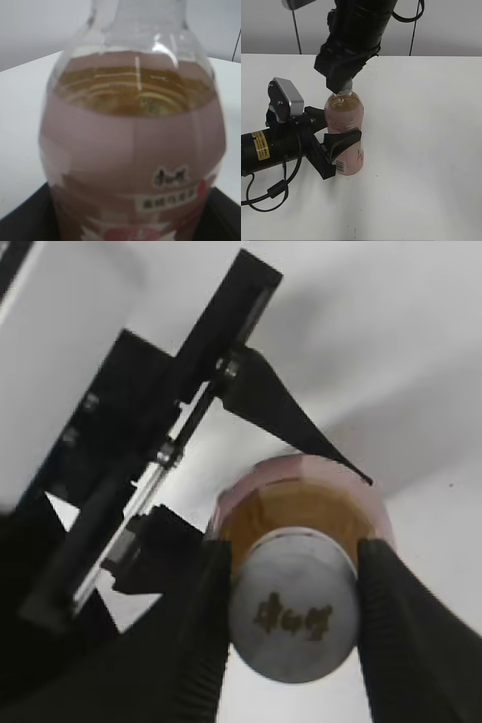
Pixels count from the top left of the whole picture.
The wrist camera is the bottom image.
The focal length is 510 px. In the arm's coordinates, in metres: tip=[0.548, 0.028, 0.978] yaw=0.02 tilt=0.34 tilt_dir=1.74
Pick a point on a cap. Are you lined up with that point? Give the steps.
Cap: at (294, 623)
Where the gripper would land: (296, 579)
Gap right in the image ≈ 0.000 m
Gap up in the image ≈ -0.007 m
Image right, in the arm's axes = (cos(yaw), sin(yaw)) = (cos(0.02), sin(0.02)) = (1.000, 0.020)
Image up, in the arm's axes = (-sin(yaw), cos(yaw)) = (-0.020, 1.000)
Move = gap right × image right + gap up × image up = 0.000 × (1.000, 0.020) + (-0.007) × (-0.020, 1.000) = (0.000, -0.007) m
Target = tip + move = (0.548, 0.028) + (0.000, -0.007) = (0.548, 0.021) m
Distance to move = √(0.000² + (-0.007)²) = 0.007 m
Lined up (within 0.02 m)? 0.007 < 0.02, so yes
